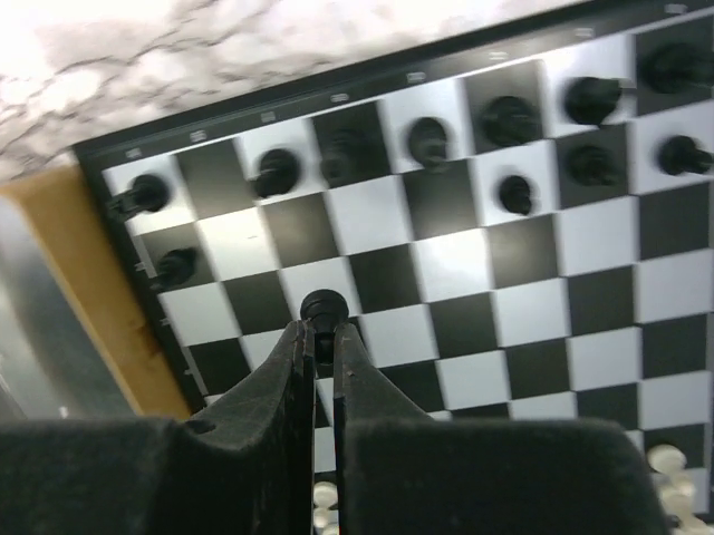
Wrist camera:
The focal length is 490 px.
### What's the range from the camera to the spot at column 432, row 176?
20.7 centimetres

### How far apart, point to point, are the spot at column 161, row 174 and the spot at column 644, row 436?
27.4 centimetres

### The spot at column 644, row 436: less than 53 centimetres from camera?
Yes

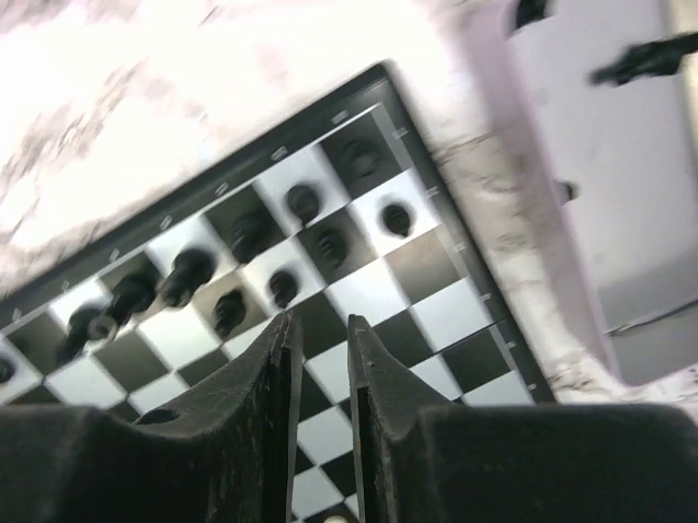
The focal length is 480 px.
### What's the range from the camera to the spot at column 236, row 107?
22.3 centimetres

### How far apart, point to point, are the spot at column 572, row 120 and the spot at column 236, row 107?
16.1 centimetres

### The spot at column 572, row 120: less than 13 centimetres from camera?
No

